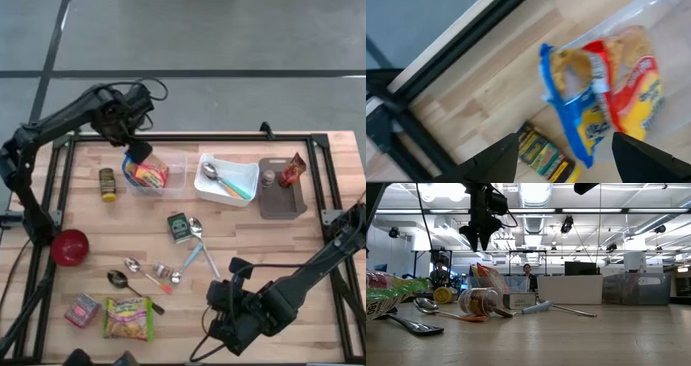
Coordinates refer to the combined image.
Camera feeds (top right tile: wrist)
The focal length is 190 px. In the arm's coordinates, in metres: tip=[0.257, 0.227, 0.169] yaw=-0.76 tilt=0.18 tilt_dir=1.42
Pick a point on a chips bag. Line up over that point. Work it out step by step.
Chips bag: at (612, 107)
Going straight down, the gripper lands at: (567, 111)
Offset right in the picture ≈ 0.040 m
Offset up in the picture ≈ 0.005 m
Picture right, in the arm's axes = (cos(yaw), sin(yaw)) = (cos(-0.76), sin(-0.76)) = (0.725, -0.689)
Picture up, in the arm's axes = (-sin(yaw), cos(yaw)) = (0.689, 0.725)
Move = offset right * picture right + offset up * picture up = 0.040 * (0.725, -0.689) + 0.005 * (0.689, 0.725) = (0.032, -0.024) m
Goal = tip + move = (0.257, 0.227) + (0.032, -0.024) = (0.289, 0.203) m
Length of the move = sqrt(0.032^2 + (-0.024)^2) = 0.040 m
Lined up before the move (within 0.02 m)? 0.040 >= 0.02, so no
